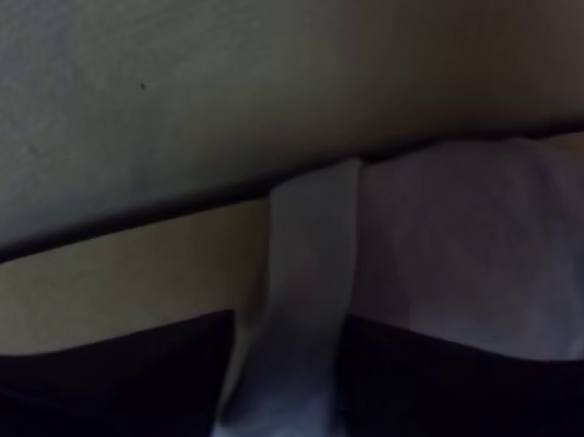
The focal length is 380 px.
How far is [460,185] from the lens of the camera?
127 mm

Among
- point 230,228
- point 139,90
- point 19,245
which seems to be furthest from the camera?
point 19,245

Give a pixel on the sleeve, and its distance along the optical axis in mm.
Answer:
(314, 237), 115 mm

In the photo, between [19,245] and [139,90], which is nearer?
[139,90]

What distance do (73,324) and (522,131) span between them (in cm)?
22.9

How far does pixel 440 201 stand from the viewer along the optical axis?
12.5cm

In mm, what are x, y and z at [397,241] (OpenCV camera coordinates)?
(35, 7, 121)

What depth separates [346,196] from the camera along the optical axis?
0.121 metres

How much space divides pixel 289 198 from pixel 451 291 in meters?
0.061

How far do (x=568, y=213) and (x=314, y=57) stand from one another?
4.53 inches

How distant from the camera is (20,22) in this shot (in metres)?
0.072

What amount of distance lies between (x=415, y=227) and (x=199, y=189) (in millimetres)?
90

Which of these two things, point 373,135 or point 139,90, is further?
point 373,135

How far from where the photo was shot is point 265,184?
0.167m

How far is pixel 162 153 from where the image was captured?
135mm

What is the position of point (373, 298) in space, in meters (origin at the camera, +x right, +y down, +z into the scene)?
(0.026, 0.025, 0.115)

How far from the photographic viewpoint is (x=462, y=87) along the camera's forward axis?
137mm

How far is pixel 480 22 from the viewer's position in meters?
0.109
